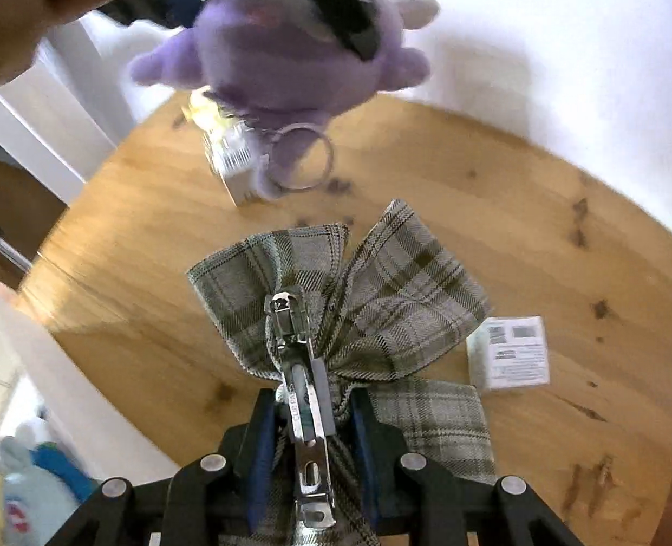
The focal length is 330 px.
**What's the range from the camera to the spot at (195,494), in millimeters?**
55mm

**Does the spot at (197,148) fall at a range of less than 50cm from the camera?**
yes

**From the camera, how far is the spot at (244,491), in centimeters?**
6.1cm

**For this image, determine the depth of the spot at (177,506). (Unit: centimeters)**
5.1cm

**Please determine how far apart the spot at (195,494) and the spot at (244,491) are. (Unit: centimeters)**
1.1cm

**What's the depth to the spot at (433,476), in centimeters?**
6.4cm

